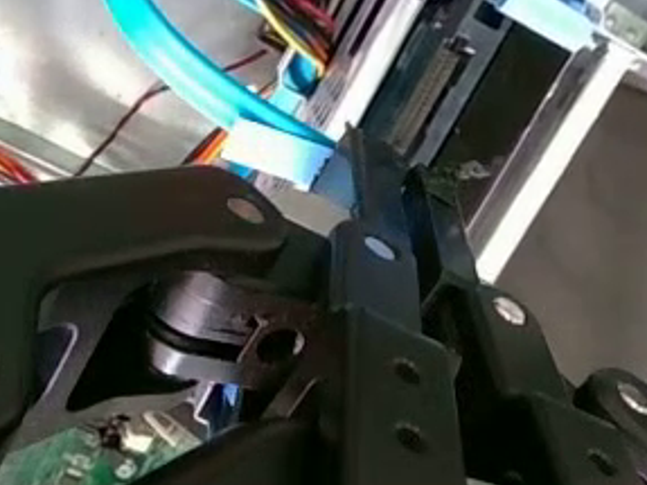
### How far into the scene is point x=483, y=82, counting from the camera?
16.9 centimeters.

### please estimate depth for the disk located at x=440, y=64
16.9 centimeters.

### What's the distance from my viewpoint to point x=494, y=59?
16.7 centimeters.

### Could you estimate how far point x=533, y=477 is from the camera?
9.2 centimeters.

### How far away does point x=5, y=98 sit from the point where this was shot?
31.0 centimeters.

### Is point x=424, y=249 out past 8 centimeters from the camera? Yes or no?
Yes.

